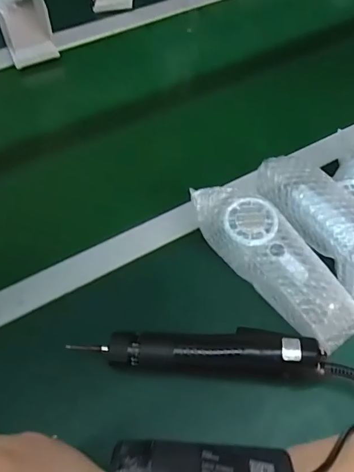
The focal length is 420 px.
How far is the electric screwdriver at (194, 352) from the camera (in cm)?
39.0
